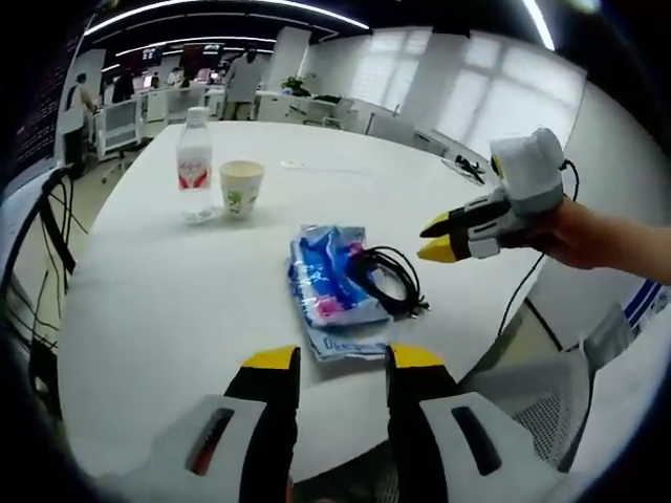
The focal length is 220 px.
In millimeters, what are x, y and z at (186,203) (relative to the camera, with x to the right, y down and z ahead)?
(-235, -70, 268)

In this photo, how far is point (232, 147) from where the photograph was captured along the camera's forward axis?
1.851 ft

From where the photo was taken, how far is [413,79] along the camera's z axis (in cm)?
264.5

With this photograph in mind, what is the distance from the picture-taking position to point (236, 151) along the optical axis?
1.796 ft

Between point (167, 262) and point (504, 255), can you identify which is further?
point (504, 255)

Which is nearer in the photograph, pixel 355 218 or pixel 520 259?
pixel 355 218

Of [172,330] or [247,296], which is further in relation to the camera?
[247,296]

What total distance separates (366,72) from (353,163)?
14.173ft

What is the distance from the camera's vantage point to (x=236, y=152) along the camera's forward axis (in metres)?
0.539

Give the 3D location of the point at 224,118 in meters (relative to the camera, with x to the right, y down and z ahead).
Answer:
(-1.563, -1.742, 2.264)

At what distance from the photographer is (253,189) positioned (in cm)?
30.9

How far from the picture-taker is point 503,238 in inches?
6.92

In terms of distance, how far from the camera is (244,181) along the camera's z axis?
11.44 inches

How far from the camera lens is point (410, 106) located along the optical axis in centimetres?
283.6

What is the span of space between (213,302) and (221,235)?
0.119m

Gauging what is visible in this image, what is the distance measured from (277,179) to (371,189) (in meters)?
0.247

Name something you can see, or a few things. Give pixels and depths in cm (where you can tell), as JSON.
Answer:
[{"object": "white round table", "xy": [157, 304], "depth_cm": 18.5}, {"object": "grey mesh chair", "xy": [545, 403]}]

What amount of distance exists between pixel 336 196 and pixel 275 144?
0.368 meters
